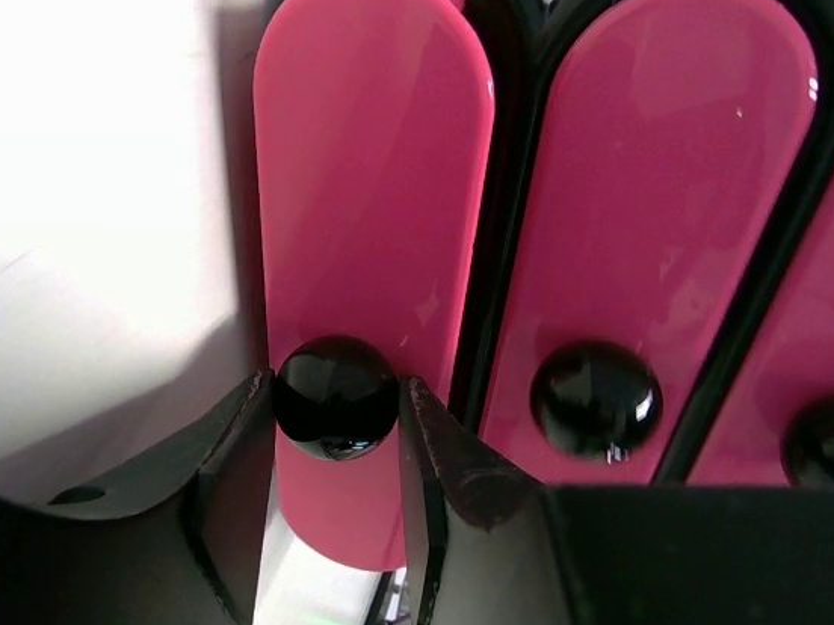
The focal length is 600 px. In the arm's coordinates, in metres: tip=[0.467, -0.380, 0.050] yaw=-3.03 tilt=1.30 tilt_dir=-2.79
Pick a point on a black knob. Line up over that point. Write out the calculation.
Black knob: at (336, 388)
Spot straight below the gripper: (335, 386)
Offset right in the picture ≈ -0.008 m
Offset up in the picture ≈ 0.008 m
Picture right, in the arm's axes = (cos(yaw), sin(yaw)) = (cos(-3.03), sin(-3.03)) = (-0.994, -0.111)
Picture up, in the arm's axes = (-sin(yaw), cos(yaw)) = (0.111, -0.994)
Move = offset right * picture right + offset up * picture up = -0.008 * (-0.994, -0.111) + 0.008 * (0.111, -0.994) = (0.009, -0.007) m
Goal = tip + move = (0.467, -0.380) + (0.009, -0.007) = (0.476, -0.387) m
Length of the move = sqrt(0.009^2 + (-0.007)^2) = 0.011 m
Lined up before the move (within 0.02 m)? 0.011 < 0.02, so yes
